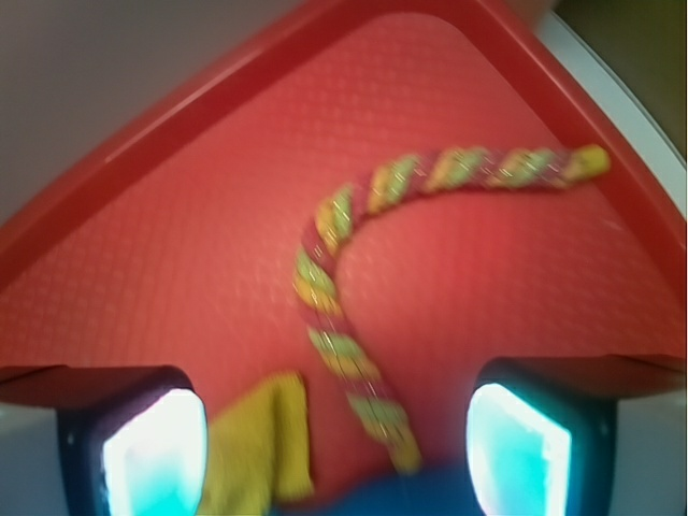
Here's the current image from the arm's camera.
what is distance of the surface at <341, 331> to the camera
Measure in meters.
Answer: Roughly 0.150 meters from the viewpoint.
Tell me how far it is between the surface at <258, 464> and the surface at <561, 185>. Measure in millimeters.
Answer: Straight line: 179 millimeters.
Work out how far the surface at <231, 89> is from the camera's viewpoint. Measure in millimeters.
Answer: Estimated at 174 millimeters.
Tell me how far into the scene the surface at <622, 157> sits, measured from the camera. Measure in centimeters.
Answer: I'd estimate 15.2 centimeters.
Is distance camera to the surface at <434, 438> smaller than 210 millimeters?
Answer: Yes
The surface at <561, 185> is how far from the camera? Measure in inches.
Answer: Approximately 6.2 inches.
